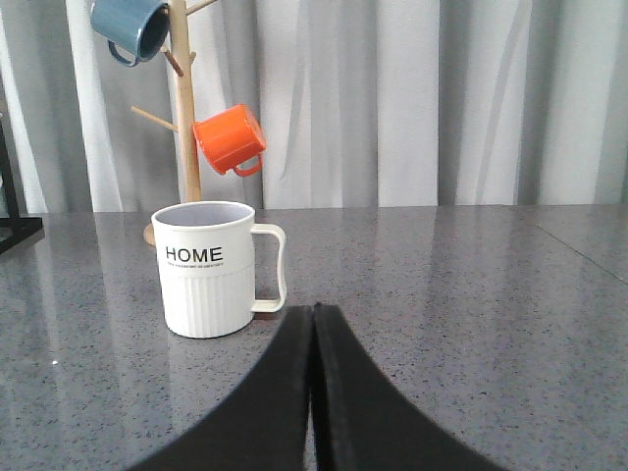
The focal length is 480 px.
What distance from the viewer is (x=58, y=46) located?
2.374 feet

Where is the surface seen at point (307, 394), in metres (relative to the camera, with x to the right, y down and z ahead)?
(-0.001, 0.029, 0.083)

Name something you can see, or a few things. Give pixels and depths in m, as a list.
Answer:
- cup [208, 270]: 0.374 m

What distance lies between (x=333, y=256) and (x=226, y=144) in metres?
0.190

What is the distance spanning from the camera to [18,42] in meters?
0.687

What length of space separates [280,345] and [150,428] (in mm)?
246

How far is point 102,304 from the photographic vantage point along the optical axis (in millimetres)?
459

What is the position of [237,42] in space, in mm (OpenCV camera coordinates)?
(-107, -268, 717)

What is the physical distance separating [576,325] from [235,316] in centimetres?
28.4

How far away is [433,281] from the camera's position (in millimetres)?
500

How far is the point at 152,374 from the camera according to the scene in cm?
34.9

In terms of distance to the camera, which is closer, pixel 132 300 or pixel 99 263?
pixel 132 300

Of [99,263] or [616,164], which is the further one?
[616,164]

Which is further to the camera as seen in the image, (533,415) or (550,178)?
(550,178)

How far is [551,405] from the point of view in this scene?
12.21 inches

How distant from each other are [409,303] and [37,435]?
30.6cm

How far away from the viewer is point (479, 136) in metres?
0.746

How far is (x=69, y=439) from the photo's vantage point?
288 millimetres
